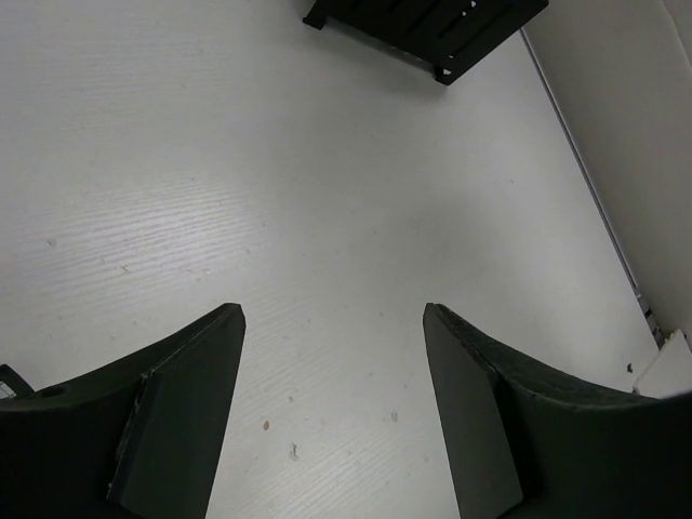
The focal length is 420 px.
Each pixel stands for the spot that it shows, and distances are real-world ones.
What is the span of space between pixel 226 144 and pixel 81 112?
94 millimetres

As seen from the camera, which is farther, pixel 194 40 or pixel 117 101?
pixel 194 40

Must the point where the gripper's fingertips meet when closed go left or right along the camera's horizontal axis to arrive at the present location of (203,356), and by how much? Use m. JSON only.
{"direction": "left", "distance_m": 0.032}

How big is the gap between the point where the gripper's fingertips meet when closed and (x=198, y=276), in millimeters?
166

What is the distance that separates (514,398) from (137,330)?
24.5 cm

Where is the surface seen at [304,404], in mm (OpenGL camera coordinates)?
(-32, -100, -302)

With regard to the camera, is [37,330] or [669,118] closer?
[37,330]

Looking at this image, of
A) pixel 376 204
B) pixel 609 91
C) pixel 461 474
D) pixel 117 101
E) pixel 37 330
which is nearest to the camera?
pixel 461 474

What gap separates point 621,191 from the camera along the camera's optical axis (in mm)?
647

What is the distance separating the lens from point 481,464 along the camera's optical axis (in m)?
0.084

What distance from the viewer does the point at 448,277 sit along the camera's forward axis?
0.413 meters

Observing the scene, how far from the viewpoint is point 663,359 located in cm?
60.3

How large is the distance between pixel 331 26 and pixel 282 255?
9.71 inches

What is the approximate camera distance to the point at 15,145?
24.6 centimetres

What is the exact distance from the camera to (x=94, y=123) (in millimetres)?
272

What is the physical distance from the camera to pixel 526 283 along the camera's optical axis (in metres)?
0.480

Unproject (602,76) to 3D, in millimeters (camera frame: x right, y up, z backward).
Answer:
(373, 279, -616)

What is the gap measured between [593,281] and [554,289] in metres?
0.096

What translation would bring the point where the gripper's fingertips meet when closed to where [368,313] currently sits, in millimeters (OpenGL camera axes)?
(22, -23, -203)

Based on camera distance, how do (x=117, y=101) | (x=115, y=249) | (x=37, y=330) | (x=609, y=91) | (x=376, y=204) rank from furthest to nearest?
1. (x=609, y=91)
2. (x=376, y=204)
3. (x=117, y=101)
4. (x=115, y=249)
5. (x=37, y=330)

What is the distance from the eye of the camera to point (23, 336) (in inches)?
8.90

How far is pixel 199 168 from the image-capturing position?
11.95 inches

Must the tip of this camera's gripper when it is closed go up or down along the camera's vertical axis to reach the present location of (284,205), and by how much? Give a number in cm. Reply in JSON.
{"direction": "up", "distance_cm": 6.3}

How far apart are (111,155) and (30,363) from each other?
135 mm

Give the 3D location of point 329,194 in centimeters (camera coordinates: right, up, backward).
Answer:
(-1.7, 6.1, -36.1)

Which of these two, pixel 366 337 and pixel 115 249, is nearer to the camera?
pixel 115 249

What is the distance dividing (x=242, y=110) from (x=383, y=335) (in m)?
0.215
